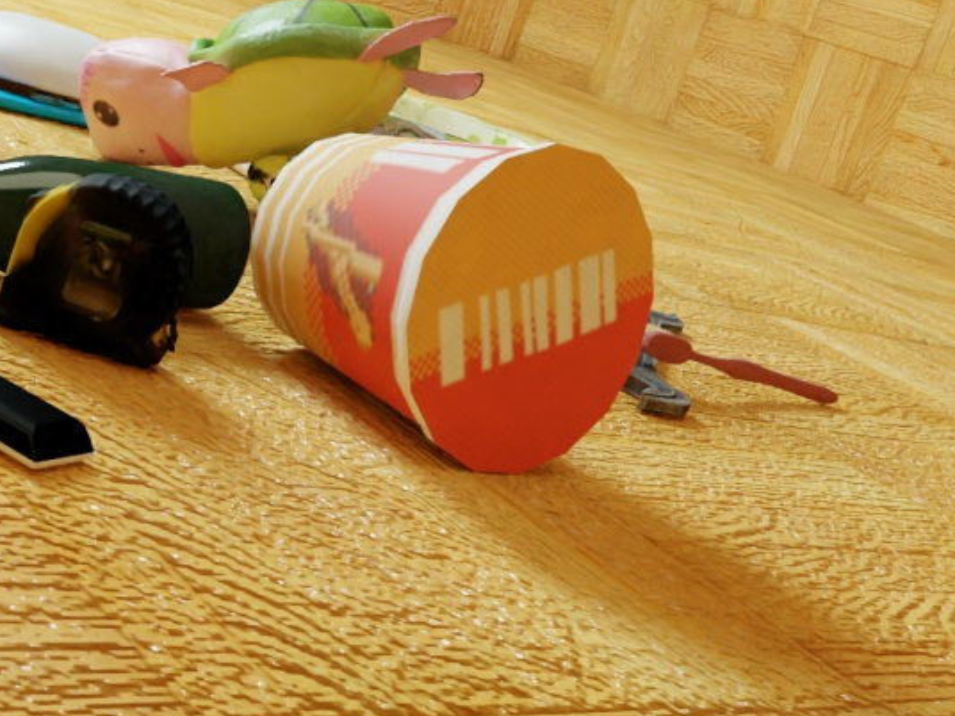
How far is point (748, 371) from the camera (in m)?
0.89
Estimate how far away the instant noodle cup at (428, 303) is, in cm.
64.9
